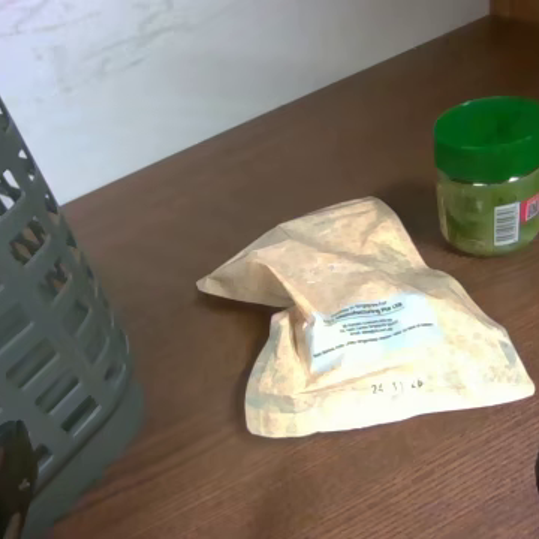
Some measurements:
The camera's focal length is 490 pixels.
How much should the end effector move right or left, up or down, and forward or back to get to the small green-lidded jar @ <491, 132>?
Go 12.4 centimetres to the right, 2.3 centimetres up and 23.6 centimetres forward.
